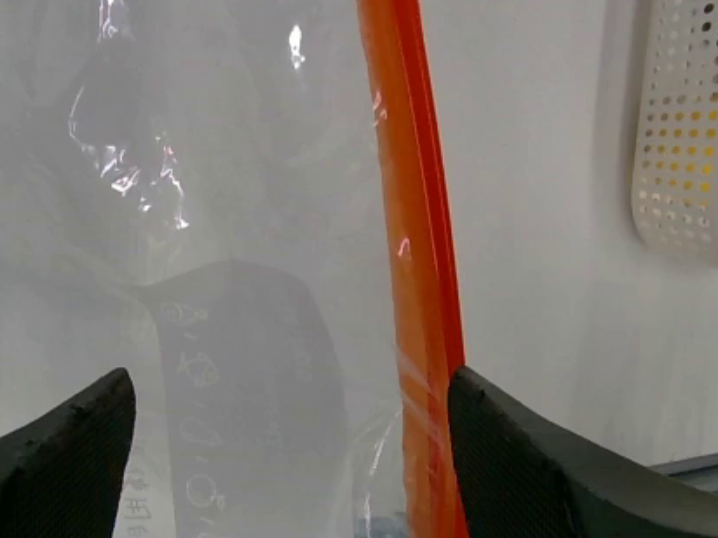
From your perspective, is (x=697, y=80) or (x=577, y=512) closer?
(x=577, y=512)

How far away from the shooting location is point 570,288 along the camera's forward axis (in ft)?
1.664

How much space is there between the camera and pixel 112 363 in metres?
0.311

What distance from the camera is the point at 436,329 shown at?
0.556 feet

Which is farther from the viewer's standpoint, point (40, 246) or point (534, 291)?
point (534, 291)

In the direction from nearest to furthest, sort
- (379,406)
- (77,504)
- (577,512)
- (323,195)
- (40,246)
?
(577,512), (77,504), (40,246), (323,195), (379,406)

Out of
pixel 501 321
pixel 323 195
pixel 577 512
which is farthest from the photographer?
pixel 501 321

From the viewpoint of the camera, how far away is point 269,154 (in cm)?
34.7

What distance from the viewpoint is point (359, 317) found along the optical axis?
395 millimetres

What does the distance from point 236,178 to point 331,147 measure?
6.0cm

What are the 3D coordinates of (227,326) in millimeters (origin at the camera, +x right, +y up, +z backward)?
(-68, -30, -345)

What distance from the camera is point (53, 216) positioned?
28.7cm

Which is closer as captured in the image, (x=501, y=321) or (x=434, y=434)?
(x=434, y=434)

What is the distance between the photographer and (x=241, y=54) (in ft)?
1.088

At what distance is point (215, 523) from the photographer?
353mm

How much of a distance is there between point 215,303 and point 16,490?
0.260m

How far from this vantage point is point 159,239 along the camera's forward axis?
1.043 ft

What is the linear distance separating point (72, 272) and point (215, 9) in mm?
140

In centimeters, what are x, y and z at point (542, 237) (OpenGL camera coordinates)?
(12.5, 2.1, -48.1)

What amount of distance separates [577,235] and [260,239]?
10.12 inches

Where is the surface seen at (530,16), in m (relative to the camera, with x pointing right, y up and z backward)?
(0.107, 0.159, -0.447)

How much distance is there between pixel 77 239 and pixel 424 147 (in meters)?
0.196

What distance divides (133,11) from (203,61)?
0.125ft
